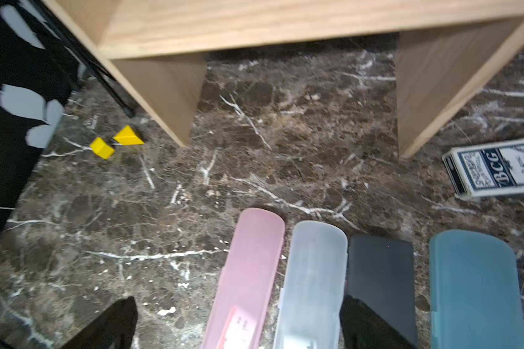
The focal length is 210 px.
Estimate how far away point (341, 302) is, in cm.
27.8
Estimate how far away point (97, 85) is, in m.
0.581
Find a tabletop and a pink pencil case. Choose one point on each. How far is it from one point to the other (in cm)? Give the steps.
Tabletop: pixel (165, 205), depth ≈ 40.4 cm
Pink pencil case: pixel (246, 270), depth ≈ 31.5 cm
Offset across the image ≈ 17.1 cm
Depth offset = 40.4 - 31.5 = 8.9 cm
Distance = √(offset across the image² + depth offset²) = √(17.1² + 8.9²) = 19.3 cm
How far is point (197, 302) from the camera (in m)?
0.333
